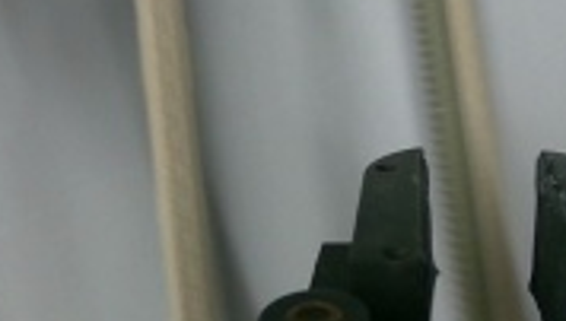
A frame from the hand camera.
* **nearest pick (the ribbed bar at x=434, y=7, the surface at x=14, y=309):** ribbed bar at x=434, y=7
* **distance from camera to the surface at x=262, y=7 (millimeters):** 155
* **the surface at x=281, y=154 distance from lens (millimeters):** 151
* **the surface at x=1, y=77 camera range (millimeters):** 185
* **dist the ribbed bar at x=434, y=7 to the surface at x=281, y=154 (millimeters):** 45
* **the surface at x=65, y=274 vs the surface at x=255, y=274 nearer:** surface at x=255, y=274
